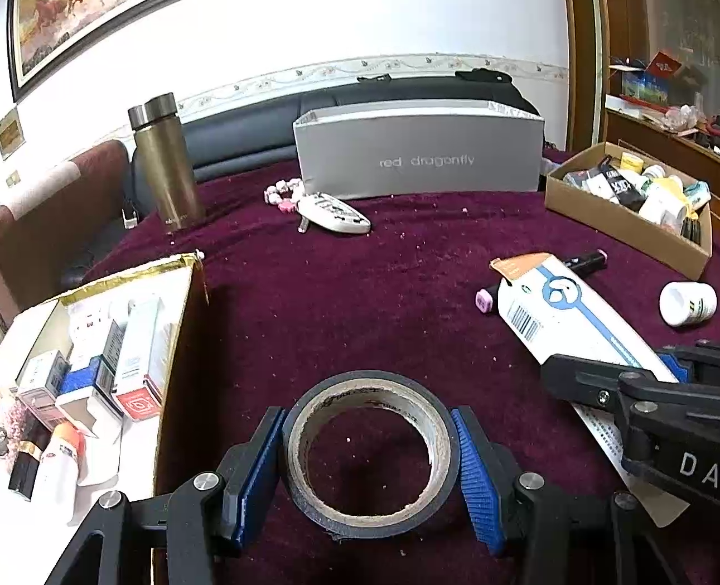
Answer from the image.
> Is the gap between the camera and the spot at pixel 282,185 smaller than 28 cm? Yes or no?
No
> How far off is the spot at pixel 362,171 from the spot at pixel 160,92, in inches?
61.7 in
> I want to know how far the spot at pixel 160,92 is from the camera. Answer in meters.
1.250 m
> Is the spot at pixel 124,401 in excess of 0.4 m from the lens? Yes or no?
No
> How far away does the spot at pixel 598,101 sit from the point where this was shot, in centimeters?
112.9 cm
